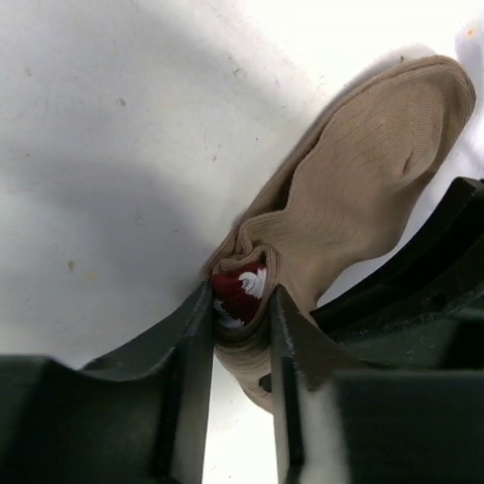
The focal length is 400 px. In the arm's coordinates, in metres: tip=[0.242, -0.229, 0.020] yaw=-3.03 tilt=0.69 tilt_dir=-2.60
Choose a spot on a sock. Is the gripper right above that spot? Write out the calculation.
Sock: at (372, 171)
Spot straight below the gripper: (244, 291)
Error right in the picture ≈ 0.067 m
Error up in the picture ≈ 0.031 m
Picture right, in the arm's axes = (cos(yaw), sin(yaw)) = (cos(-3.03), sin(-3.03)) = (-0.994, -0.111)
Picture up, in the arm's axes = (-sin(yaw), cos(yaw)) = (0.111, -0.994)
Move = error right × picture right + error up × picture up = 0.067 × (-0.994, -0.111) + 0.031 × (0.111, -0.994) = (-0.063, -0.038) m
New position = tip + move = (0.242, -0.229) + (-0.063, -0.038) = (0.179, -0.267) m
Length of the move = √((-0.063)² + (-0.038)²) = 0.074 m
Lined up (within 0.02 m)? 0.074 ≥ 0.02, so no
